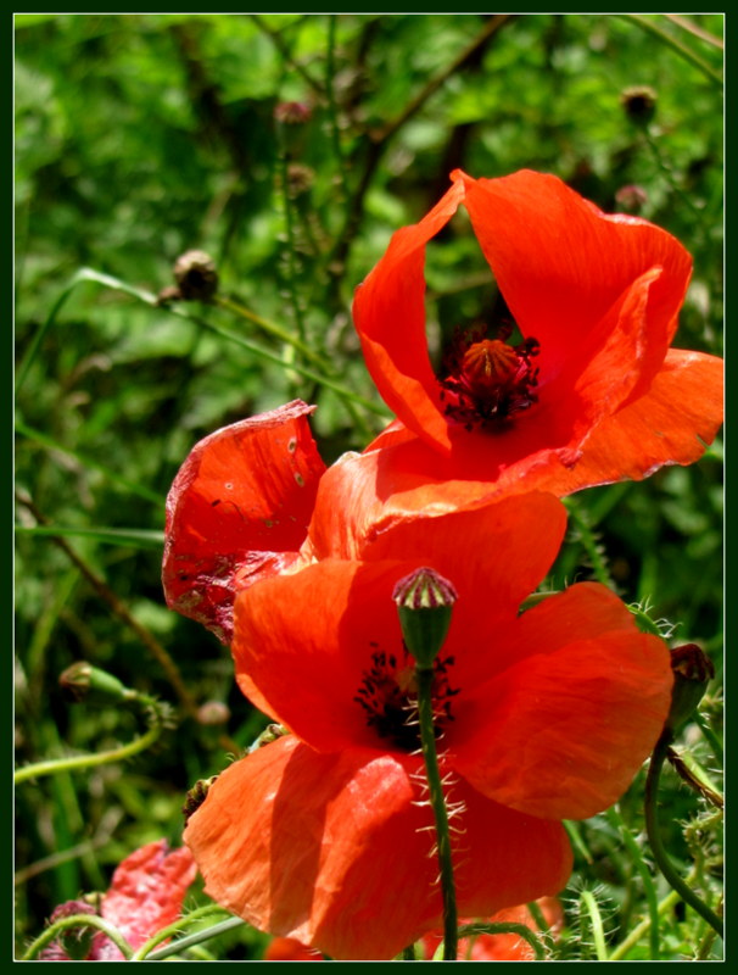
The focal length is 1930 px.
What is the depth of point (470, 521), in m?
0.31
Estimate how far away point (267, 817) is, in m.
0.31
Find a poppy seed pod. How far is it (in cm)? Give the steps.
Position in the image: (424, 613)
Edge pixels: (424, 568), (424, 668)
Size in pixels = 668 - 568 = 100 px
Physical size ≈ 1.5 cm
Distance from the camera = focal length * physical size / size in pixels = 1930 * 1.5 / 100 = 28.9 cm
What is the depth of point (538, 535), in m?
0.31
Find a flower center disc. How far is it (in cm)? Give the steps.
Position in the image: (402, 698)
Edge pixels: (363, 674), (445, 725)
Size in pixels = sqrt((445 - 363)^2 + (725 - 674)^2) = 97 px
Physical size ≈ 1.7 cm
Distance from the camera = focal length * physical size / size in pixels = 1930 * 1.7 / 97 = 33.8 cm
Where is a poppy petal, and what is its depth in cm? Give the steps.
Position in the image: (357, 851)
Edge pixels: (185, 833), (569, 869)
Size in pixels = sqrt((569 - 185)^2 + (869 - 833)^2) = 386 px
Physical size ≈ 6.0 cm
Distance from the camera = focal length * physical size / size in pixels = 1930 * 6.0 / 386 = 30.0 cm
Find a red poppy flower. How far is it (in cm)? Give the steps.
Position in the image: (361, 742)
Edge pixels: (222, 903), (598, 585)
Size in pixels = sqrt((598 - 222)^2 + (903 - 585)^2) = 492 px
Physical size ≈ 7.8 cm
Distance from the camera = focal length * physical size / size in pixels = 1930 * 7.8 / 492 = 30.6 cm
